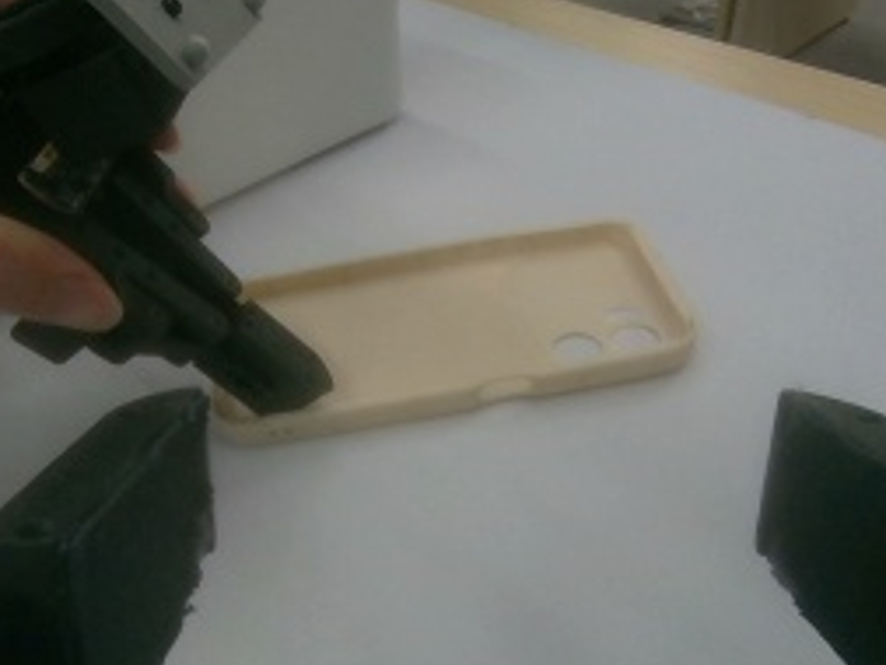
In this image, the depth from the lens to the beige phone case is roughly 0.29 metres.
